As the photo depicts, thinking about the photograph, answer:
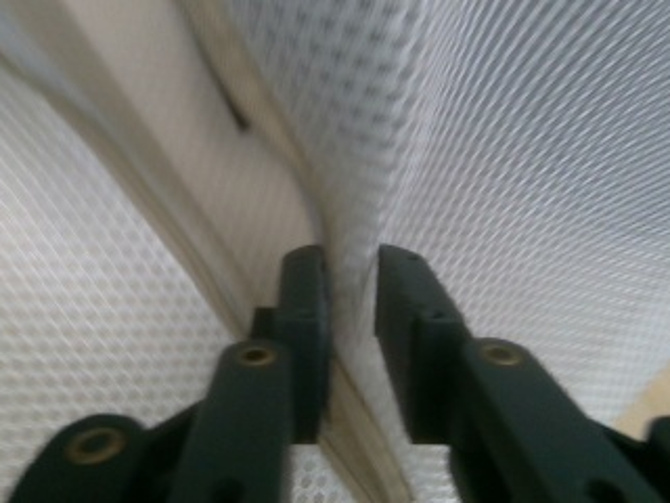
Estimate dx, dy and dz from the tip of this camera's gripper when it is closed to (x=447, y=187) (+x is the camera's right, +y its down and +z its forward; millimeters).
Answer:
(36, -28, 43)

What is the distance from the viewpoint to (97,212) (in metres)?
0.12

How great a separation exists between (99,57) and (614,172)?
0.599 ft

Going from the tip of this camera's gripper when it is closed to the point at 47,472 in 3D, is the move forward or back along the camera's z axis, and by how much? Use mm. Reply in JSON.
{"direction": "back", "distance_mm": 62}

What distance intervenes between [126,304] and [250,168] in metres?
0.05

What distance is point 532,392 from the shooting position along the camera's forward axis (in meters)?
0.06

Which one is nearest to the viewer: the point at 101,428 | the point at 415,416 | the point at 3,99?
the point at 101,428

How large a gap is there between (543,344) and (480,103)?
0.294 ft

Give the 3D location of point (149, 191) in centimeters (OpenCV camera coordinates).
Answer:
(-4.8, -1.6, 11.6)

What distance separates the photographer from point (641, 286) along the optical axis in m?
0.19

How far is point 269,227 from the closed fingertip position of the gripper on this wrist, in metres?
0.03

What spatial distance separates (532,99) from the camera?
0.548ft

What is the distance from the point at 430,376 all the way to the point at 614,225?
0.14 metres

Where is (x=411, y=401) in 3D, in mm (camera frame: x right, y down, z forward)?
(13, 26, 79)

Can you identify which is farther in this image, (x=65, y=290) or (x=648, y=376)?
(x=648, y=376)

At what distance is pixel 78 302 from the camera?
0.396ft

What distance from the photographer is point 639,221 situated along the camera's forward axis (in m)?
0.18

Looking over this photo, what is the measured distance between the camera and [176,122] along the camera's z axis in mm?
119

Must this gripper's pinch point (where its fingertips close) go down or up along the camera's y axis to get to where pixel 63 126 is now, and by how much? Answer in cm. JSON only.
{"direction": "up", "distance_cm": 4.1}

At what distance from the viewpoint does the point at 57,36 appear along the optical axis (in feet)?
0.40

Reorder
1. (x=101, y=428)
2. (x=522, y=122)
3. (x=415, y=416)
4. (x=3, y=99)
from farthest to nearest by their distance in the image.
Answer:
1. (x=522, y=122)
2. (x=3, y=99)
3. (x=415, y=416)
4. (x=101, y=428)

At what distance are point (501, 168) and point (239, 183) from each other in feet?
0.31

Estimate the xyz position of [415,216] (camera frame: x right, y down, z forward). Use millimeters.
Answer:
(26, -11, 151)

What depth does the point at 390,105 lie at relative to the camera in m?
0.09

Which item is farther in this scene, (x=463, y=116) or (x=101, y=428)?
(x=463, y=116)

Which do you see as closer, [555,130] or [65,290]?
[65,290]
